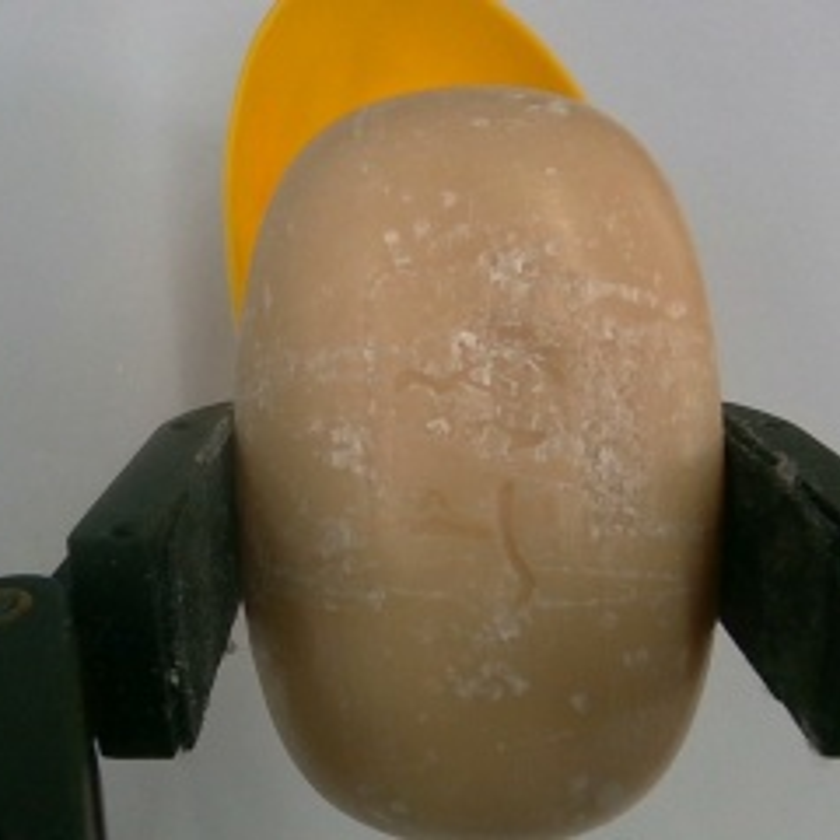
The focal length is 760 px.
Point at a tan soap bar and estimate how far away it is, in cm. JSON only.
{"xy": [477, 404], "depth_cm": 7.1}
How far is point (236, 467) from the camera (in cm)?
8.3
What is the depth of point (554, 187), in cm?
7.5
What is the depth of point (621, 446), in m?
0.073
